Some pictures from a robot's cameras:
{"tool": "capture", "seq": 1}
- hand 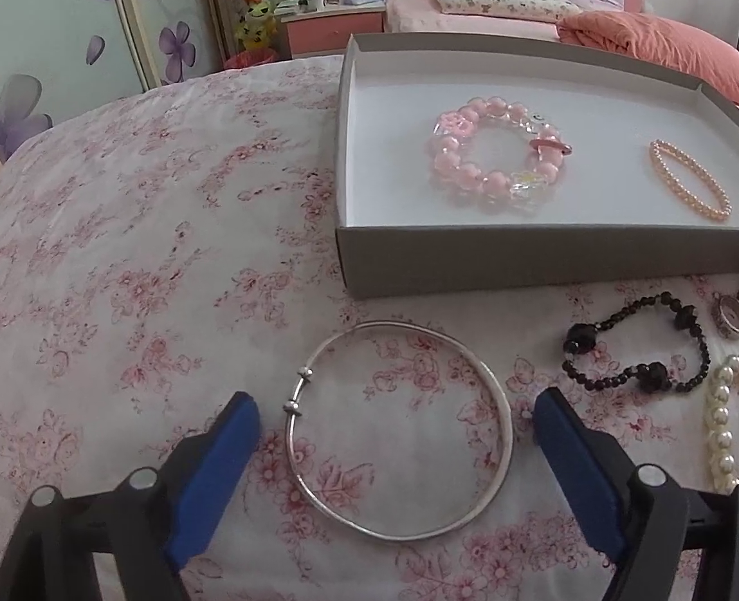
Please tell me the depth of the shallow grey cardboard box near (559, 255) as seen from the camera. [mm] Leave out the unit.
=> 123
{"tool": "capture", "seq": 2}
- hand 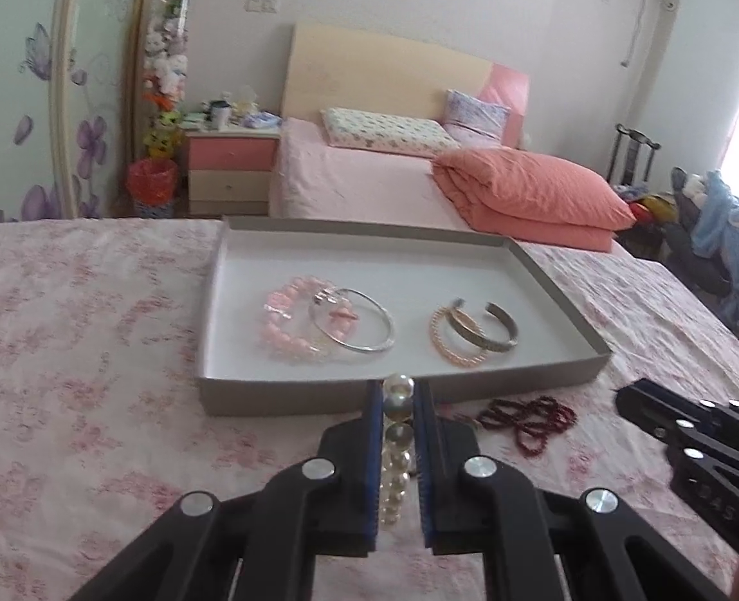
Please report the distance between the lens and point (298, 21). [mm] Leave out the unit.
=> 1692
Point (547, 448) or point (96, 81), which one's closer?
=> point (547, 448)
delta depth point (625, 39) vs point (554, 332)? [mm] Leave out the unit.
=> 1662
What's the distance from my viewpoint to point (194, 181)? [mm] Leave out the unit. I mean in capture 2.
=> 1774
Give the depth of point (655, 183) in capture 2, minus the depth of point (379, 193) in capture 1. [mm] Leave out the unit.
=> 2094
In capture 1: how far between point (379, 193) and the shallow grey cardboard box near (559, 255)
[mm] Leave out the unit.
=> 86
